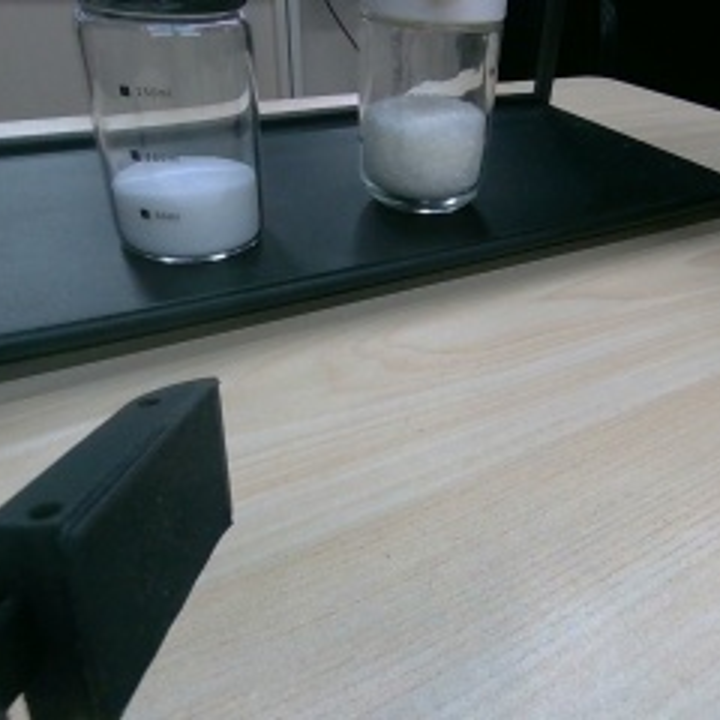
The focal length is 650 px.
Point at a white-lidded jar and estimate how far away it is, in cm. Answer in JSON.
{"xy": [427, 37], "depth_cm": 24.9}
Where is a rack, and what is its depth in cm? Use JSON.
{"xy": [7, 292], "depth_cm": 22.1}
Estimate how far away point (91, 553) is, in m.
0.063
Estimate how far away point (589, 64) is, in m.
1.413
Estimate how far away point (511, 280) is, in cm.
27.5
